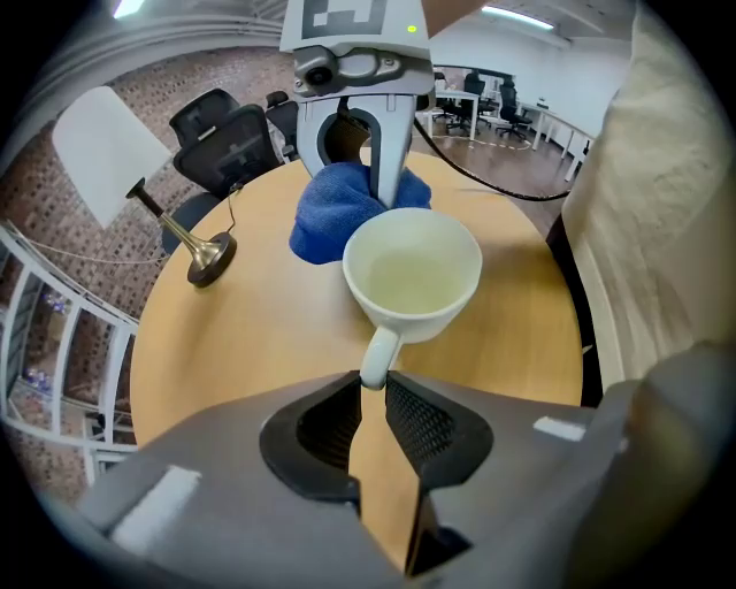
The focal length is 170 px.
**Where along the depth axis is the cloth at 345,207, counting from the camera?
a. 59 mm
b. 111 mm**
b. 111 mm

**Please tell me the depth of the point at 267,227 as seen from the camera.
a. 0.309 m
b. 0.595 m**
a. 0.309 m

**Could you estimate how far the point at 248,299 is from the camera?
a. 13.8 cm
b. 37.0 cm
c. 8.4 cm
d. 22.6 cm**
d. 22.6 cm

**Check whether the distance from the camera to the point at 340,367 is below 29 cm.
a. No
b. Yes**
b. Yes

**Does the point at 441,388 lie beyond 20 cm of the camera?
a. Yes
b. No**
b. No

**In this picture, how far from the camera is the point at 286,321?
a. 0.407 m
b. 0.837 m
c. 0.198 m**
c. 0.198 m

